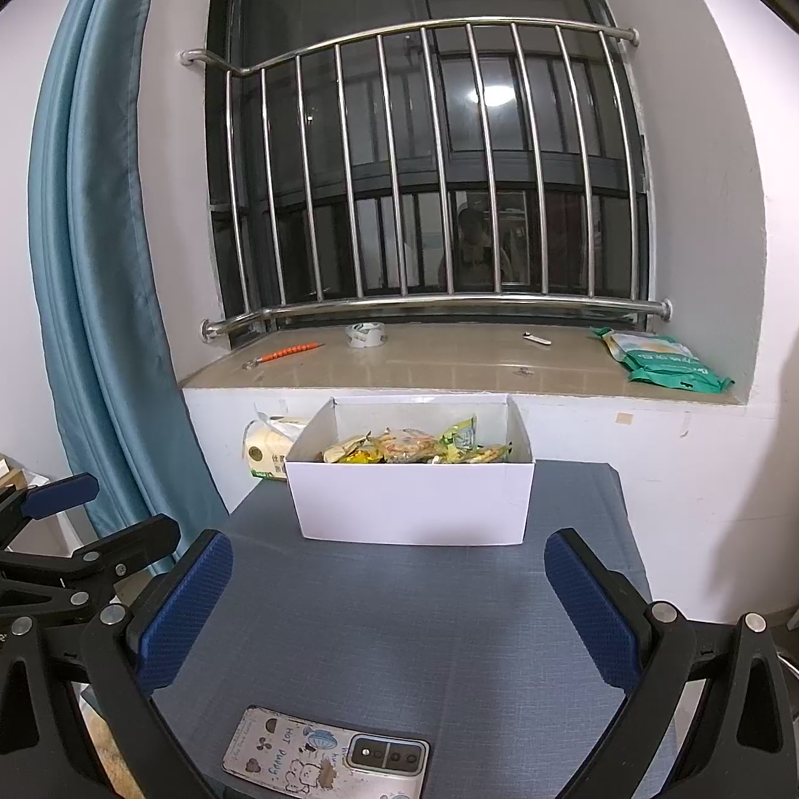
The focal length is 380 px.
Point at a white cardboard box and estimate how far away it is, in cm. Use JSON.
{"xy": [366, 503], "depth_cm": 43.2}
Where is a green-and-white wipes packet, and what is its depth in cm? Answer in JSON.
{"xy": [653, 359], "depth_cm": 57.4}
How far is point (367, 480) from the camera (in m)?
0.417
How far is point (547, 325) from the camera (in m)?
0.986
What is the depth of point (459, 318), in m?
1.093
